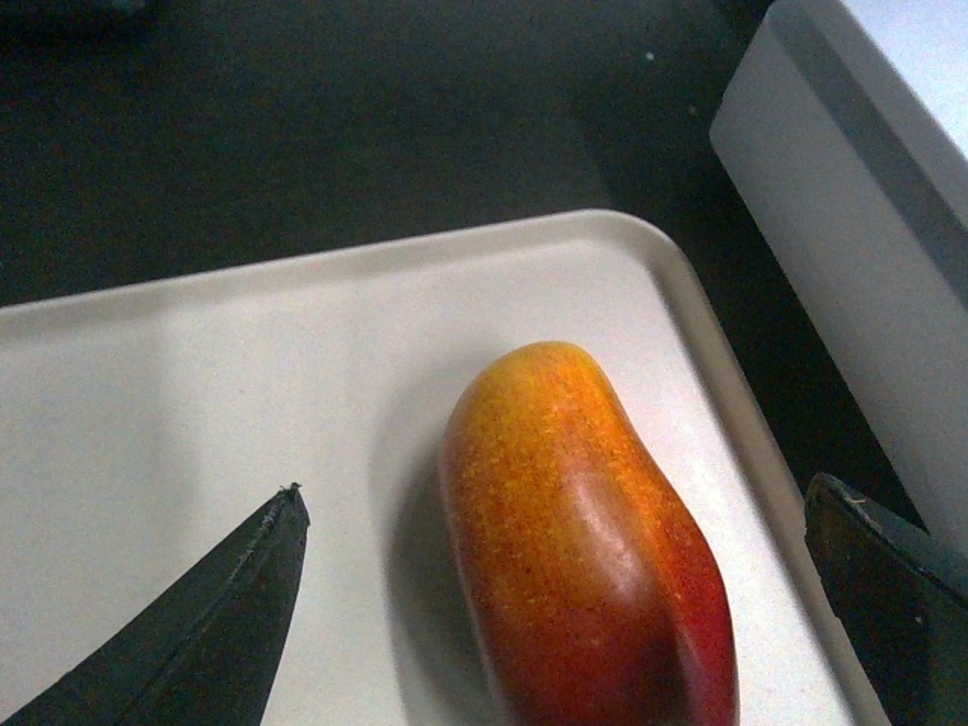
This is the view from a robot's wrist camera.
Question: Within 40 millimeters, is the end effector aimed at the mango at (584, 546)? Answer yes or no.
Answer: yes

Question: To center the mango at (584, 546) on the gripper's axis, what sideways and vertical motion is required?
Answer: You'd move 0.8 centimeters to the right and 2.3 centimeters down.

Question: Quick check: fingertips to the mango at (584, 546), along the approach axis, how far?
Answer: 1.4 centimeters or so.

